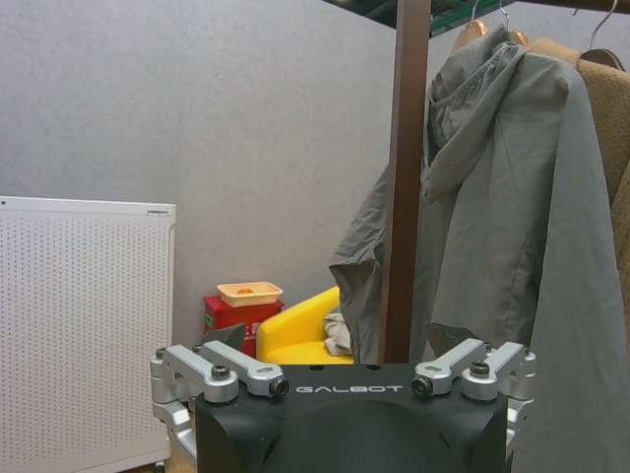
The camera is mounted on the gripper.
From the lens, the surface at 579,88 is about 0.34 meters away.
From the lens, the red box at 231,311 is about 1.78 meters away.
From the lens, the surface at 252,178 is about 2.00 meters away.
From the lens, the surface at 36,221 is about 1.17 meters away.
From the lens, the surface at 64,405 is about 1.26 meters away.
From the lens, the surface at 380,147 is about 2.41 meters away.
